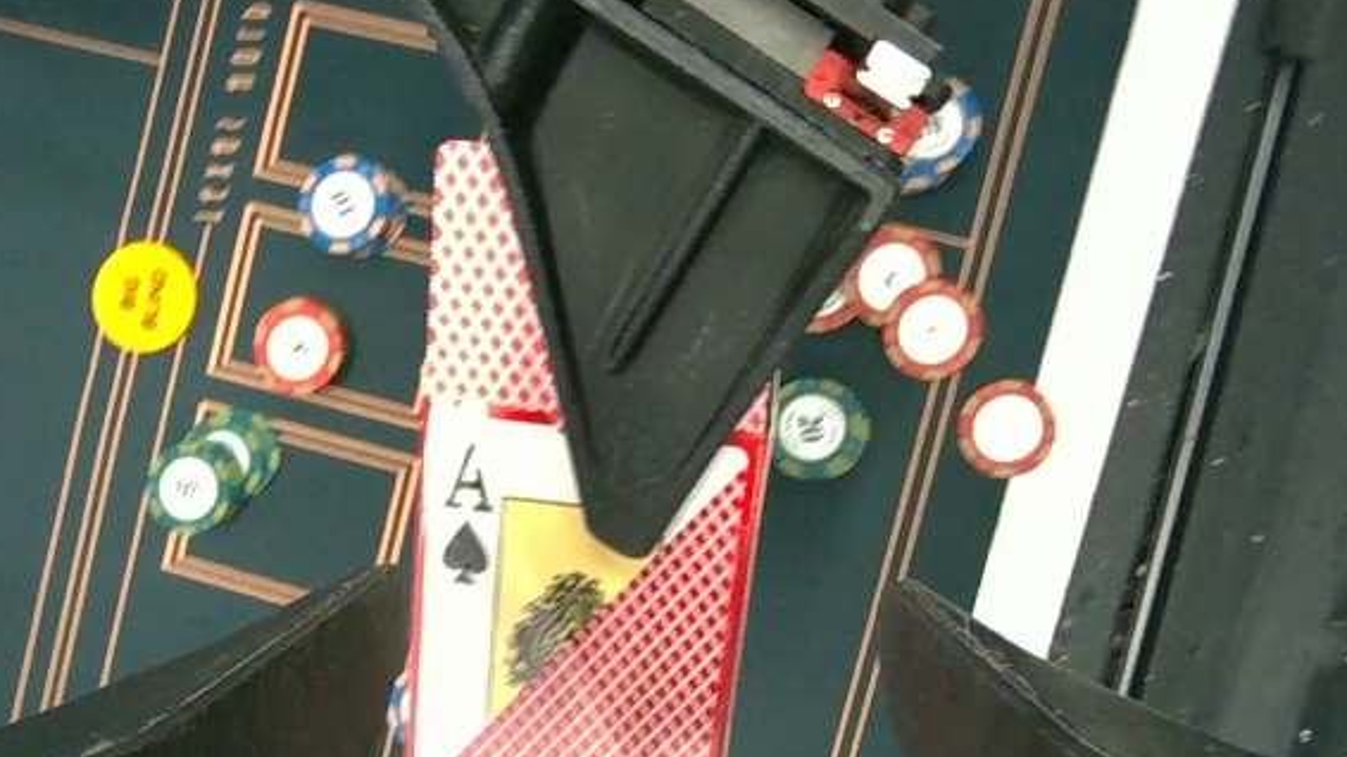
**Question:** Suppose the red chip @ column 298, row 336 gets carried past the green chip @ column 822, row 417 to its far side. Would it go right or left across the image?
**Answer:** Right

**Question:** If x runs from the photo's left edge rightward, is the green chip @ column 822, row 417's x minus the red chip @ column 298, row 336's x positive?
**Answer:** Yes

